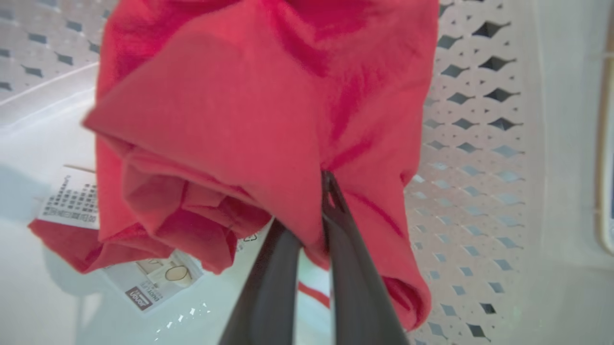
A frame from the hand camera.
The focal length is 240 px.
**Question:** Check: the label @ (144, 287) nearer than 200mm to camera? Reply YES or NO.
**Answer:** YES

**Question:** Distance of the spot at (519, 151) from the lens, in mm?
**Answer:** about 92mm

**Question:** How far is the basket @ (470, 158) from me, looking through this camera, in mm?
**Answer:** about 110mm

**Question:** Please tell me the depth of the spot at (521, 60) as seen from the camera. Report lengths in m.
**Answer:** about 0.077m

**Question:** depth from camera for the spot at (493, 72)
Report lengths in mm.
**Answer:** about 85mm

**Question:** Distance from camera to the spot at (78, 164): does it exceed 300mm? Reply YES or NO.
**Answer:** NO

